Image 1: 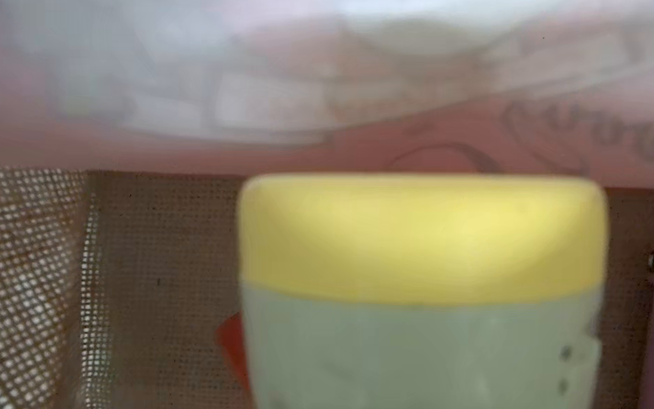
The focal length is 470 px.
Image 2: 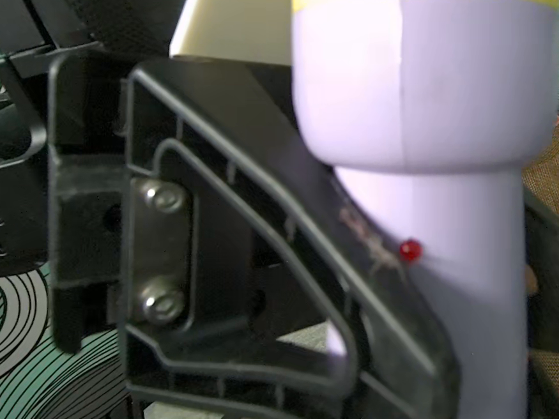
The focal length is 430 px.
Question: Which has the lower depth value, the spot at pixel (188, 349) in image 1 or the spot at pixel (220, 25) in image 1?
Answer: spot at pixel (220, 25) in image 1

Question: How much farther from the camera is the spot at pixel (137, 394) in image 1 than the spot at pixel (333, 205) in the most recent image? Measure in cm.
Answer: 10.3

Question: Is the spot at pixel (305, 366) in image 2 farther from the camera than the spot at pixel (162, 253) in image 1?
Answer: no

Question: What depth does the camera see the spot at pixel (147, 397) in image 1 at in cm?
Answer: 17.3

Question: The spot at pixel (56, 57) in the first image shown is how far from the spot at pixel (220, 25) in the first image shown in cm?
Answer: 2.0

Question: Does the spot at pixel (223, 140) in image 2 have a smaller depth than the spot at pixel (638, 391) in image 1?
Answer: yes

